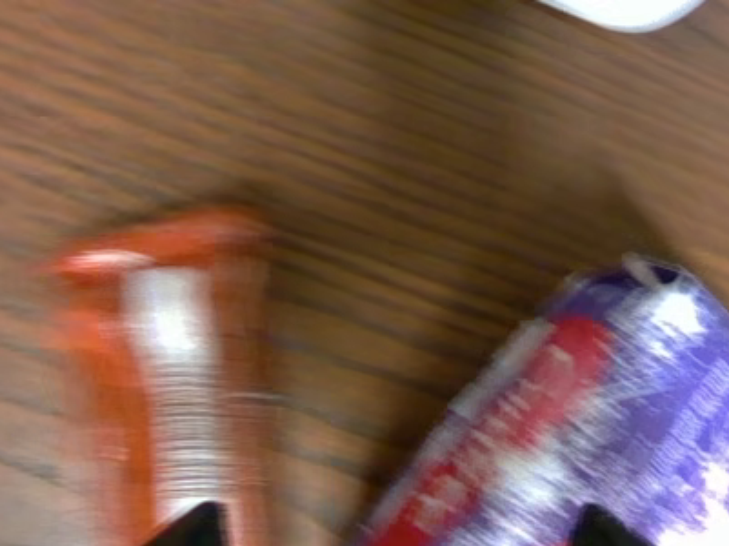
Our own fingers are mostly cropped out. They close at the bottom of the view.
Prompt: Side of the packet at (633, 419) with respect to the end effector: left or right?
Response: right

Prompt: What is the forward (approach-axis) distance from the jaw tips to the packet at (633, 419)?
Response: 1.4 inches

